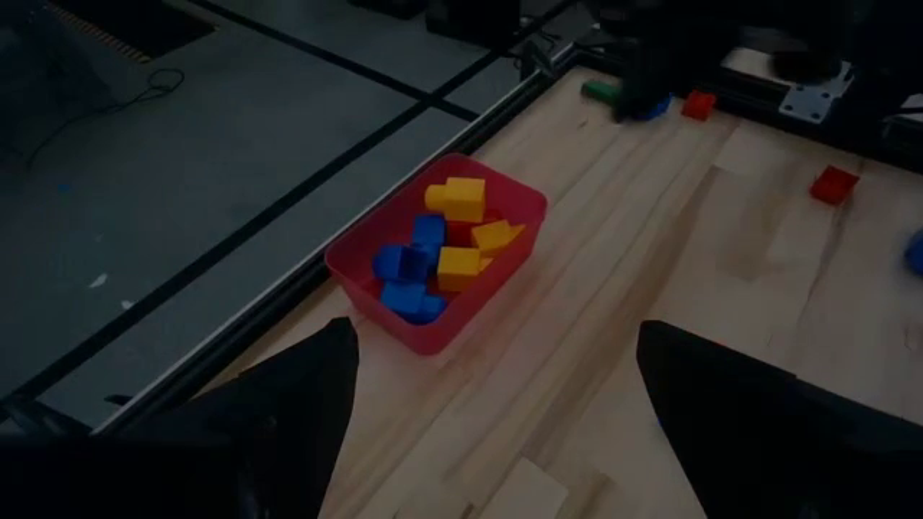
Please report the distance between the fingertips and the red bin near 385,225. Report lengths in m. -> 0.357 m
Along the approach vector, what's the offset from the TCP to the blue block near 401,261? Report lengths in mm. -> 301 mm
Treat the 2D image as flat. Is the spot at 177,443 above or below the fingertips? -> below
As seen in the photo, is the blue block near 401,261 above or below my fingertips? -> above
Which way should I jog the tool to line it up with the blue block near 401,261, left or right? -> left
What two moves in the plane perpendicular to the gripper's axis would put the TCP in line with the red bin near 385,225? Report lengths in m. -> 0.088 m left, then 0.064 m down
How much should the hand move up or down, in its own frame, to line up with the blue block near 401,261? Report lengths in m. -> 0.087 m down
